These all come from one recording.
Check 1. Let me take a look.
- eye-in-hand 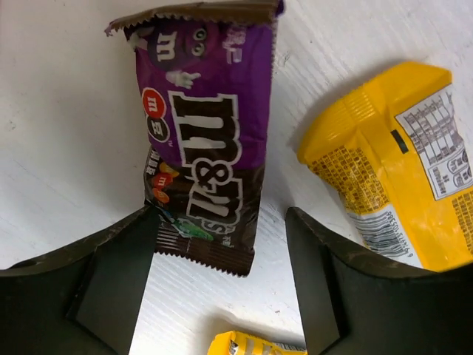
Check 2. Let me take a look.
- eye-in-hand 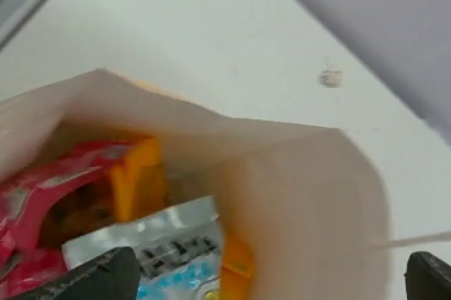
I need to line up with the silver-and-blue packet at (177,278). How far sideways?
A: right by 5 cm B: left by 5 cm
B
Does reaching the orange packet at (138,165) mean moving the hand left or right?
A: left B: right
A
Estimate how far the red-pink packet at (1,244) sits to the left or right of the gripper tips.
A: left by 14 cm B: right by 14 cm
A
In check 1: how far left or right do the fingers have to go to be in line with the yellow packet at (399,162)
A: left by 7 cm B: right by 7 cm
B
